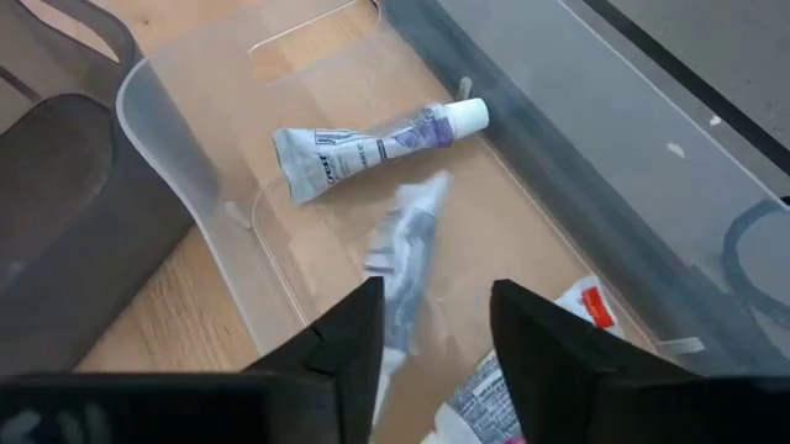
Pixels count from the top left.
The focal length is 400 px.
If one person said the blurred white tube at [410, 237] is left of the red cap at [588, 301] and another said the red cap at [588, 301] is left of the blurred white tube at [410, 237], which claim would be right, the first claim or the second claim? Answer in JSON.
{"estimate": "the first claim"}

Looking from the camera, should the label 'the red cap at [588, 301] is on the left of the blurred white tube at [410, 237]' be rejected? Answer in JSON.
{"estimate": "yes"}

